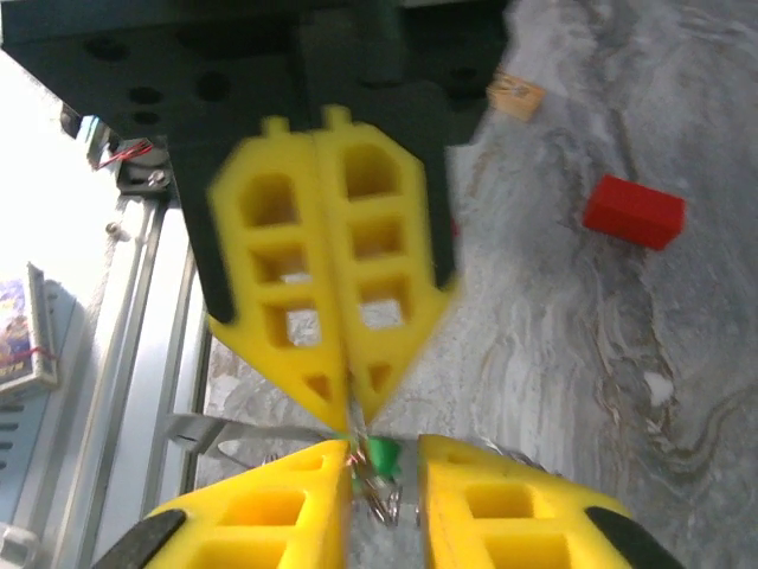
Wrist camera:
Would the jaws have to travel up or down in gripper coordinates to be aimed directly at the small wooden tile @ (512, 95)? up
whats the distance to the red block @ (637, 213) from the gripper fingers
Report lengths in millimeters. 305 mm
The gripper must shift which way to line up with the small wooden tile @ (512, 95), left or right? right
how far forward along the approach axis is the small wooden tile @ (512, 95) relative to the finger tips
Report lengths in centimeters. 35.8 cm
